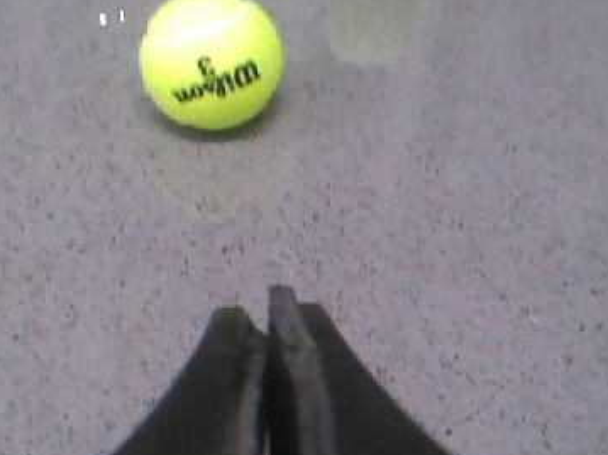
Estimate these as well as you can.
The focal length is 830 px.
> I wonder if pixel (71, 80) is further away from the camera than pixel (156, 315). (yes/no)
Yes
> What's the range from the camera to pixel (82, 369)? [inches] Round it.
12 inches
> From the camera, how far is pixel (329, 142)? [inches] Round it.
16 inches
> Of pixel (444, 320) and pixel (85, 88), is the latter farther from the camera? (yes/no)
Yes
